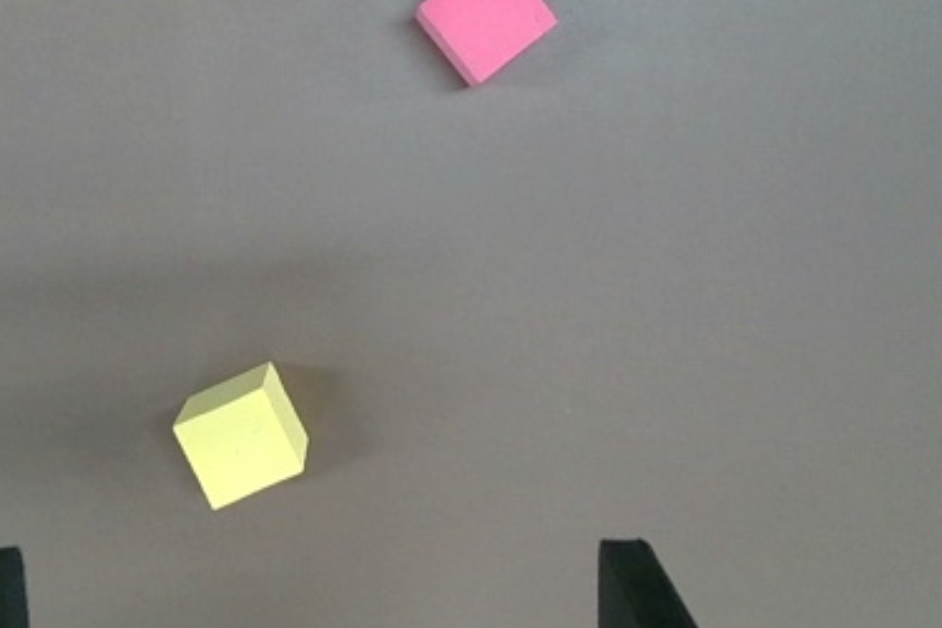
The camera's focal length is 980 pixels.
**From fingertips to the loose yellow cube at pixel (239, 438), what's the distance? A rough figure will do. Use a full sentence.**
The gap from the gripper tips to the loose yellow cube at pixel (239, 438) is around 45 cm.

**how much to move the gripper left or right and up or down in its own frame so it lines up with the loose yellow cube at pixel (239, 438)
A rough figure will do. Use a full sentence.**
It's 7 cm to the left and 13 cm down in the gripper's frame.

